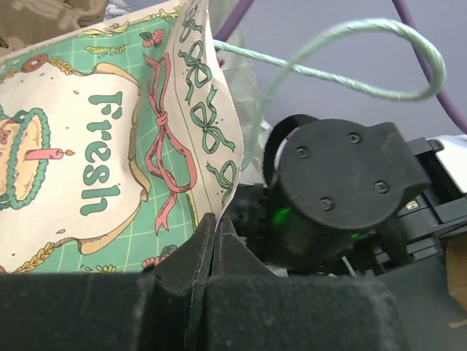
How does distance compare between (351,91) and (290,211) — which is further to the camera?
(351,91)

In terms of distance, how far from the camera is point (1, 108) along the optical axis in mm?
200

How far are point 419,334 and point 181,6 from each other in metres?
0.583

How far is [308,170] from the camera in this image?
0.461 ft

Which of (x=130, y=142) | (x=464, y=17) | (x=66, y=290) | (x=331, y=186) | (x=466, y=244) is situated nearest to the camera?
(x=66, y=290)

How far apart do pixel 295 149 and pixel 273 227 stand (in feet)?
0.172

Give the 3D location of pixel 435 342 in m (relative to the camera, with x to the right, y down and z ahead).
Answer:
(0.337, 0.278, 0.504)

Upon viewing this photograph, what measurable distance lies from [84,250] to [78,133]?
0.075 m

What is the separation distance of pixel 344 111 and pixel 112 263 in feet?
1.711

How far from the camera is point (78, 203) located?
0.596 ft

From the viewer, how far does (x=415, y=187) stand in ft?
0.463

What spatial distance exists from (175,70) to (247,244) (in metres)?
0.117

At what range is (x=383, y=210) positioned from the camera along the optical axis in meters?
0.132

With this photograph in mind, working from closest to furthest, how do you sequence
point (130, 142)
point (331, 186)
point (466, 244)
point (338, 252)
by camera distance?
point (331, 186) → point (338, 252) → point (130, 142) → point (466, 244)

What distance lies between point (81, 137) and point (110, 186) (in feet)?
0.130

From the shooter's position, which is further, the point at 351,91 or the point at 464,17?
the point at 351,91

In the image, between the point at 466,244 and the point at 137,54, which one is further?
the point at 466,244

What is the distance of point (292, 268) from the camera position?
20.0 cm

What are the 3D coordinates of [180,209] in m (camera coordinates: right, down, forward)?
(-0.029, 0.019, 0.169)

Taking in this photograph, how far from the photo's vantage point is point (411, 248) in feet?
0.654

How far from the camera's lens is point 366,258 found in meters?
0.209

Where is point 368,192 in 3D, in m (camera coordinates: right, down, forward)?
(0.060, 0.008, 0.136)

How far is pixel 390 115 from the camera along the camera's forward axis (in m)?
0.554
